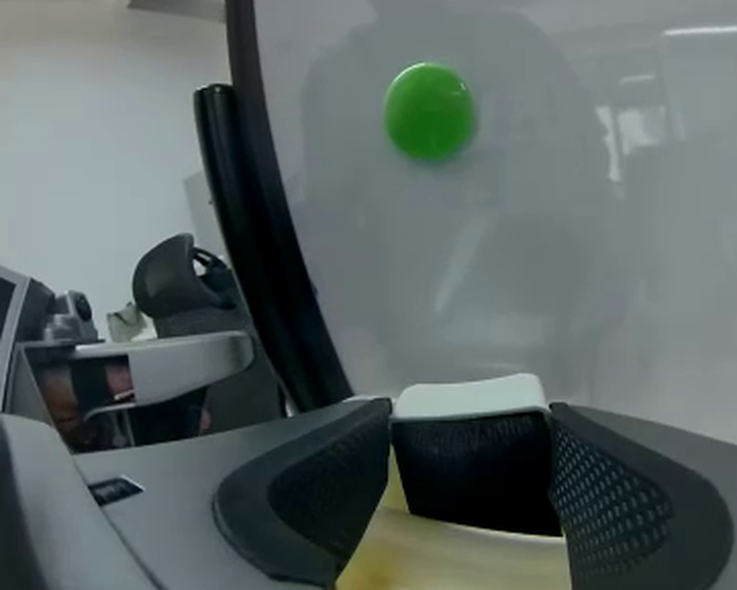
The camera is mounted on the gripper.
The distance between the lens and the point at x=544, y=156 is 86 mm.
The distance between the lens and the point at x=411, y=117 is 104 mm.
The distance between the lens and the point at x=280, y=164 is 145 mm.
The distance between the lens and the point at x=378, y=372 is 166 mm.
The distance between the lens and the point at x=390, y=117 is 109 mm.
